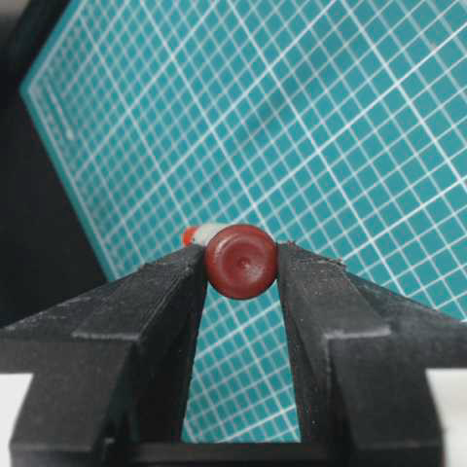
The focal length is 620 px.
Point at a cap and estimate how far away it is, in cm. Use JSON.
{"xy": [242, 264], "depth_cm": 15.3}
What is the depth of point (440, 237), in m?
0.260
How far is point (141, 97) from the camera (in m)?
0.371
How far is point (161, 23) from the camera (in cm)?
35.2
